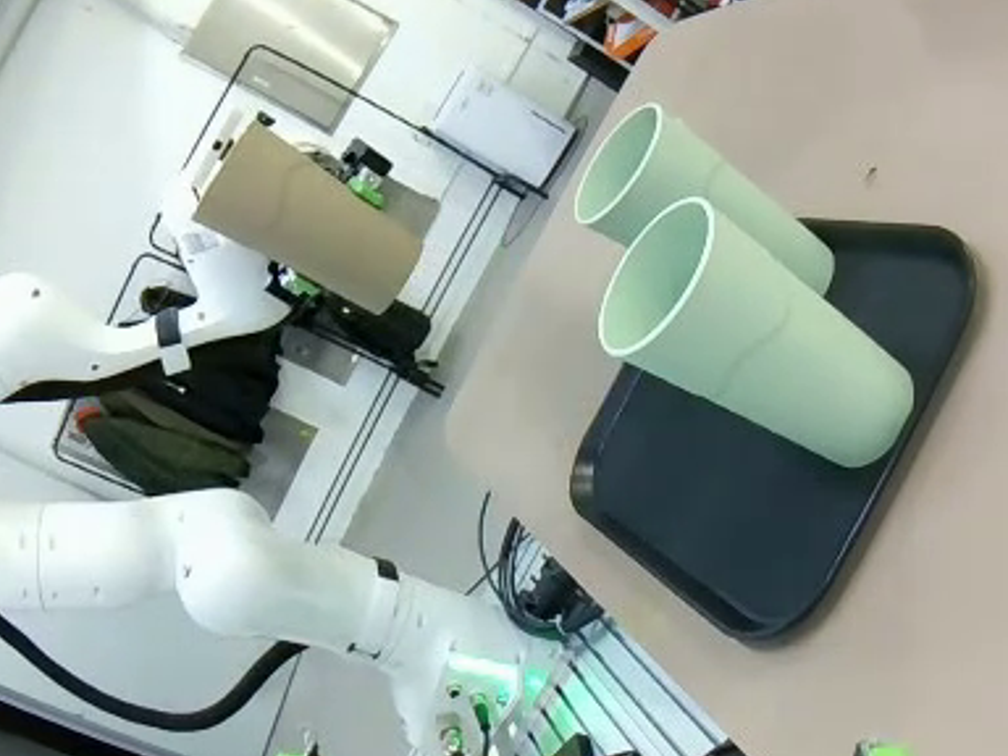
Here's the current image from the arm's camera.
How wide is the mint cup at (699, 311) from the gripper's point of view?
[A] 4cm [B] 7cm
B
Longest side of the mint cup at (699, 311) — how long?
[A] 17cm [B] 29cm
A
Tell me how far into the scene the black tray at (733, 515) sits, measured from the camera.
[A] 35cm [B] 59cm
B
